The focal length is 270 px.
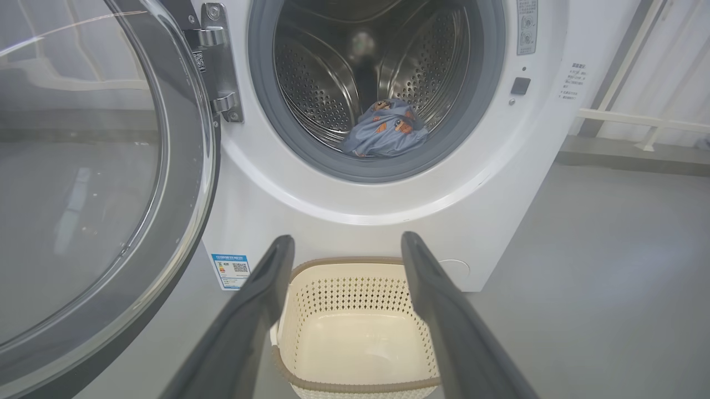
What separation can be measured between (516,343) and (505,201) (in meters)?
0.293

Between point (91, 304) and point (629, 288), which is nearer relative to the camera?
point (91, 304)

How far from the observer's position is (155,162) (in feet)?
0.822

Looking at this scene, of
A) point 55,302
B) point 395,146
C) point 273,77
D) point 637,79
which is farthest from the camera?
point 637,79

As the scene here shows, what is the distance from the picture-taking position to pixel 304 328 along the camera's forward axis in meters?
0.521

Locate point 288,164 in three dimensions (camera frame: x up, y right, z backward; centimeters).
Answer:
(4.5, -10.1, -41.7)

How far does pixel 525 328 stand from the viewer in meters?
0.544

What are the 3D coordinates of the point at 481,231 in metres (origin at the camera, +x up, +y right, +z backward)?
(-0.068, 0.232, -0.487)

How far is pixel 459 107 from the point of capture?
39.5 centimetres

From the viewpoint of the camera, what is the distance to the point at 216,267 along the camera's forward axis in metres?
0.522

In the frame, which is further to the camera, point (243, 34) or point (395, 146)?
point (395, 146)

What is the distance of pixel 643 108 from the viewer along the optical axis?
4.104ft

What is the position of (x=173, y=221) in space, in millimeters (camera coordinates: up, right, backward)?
(-24, -162, -241)

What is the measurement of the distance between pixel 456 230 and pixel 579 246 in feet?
1.827

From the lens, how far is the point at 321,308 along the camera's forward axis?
543mm

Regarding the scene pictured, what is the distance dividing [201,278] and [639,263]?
45.30 inches

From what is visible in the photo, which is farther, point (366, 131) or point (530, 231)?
point (530, 231)

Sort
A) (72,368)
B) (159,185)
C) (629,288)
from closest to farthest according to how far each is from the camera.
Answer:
1. (72,368)
2. (159,185)
3. (629,288)

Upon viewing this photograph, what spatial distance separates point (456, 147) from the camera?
0.413 m

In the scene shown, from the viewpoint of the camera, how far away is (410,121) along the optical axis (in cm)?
45.9

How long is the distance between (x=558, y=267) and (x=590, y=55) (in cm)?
57.5

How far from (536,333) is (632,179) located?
1143 millimetres
